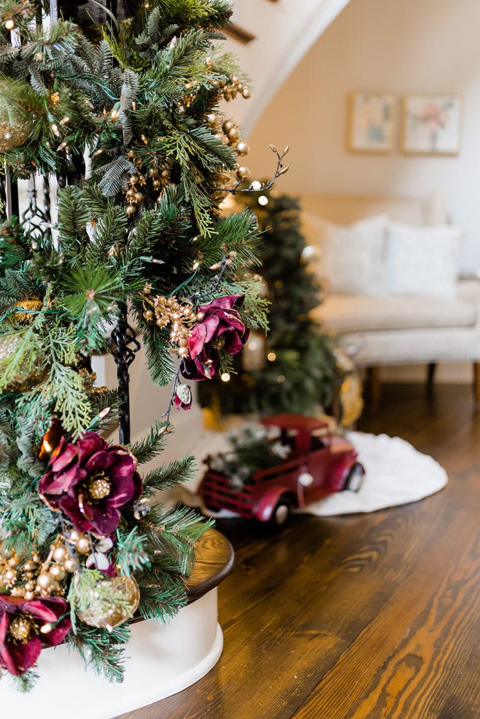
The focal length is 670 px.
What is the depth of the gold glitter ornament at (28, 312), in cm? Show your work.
Opposite edges: (35, 296), (15, 322)
True size ≈ 5.4 cm
Size in the image = √((35 − 15)² + (322 − 296)²) = 33 px
Distance = focal length × true size ÷ size in the image = 670 × 5.4 ÷ 33 = 109.6 cm
